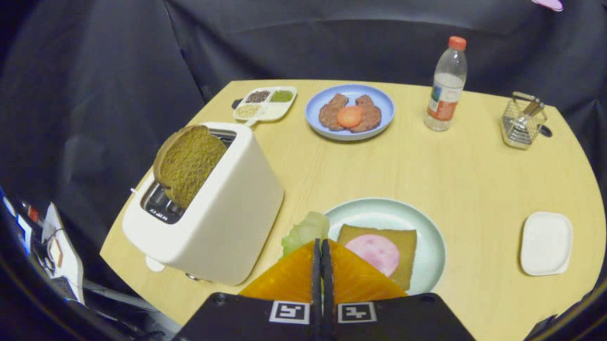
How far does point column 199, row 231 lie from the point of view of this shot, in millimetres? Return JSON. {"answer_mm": 193}
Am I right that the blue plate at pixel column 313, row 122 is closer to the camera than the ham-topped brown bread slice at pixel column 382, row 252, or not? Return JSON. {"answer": false}
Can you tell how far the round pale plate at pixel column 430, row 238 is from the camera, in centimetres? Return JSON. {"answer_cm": 27.8}
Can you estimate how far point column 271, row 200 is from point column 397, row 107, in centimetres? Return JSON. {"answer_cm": 40.7}
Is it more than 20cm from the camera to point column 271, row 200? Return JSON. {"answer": true}
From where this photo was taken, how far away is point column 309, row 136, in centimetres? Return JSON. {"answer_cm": 49.2}
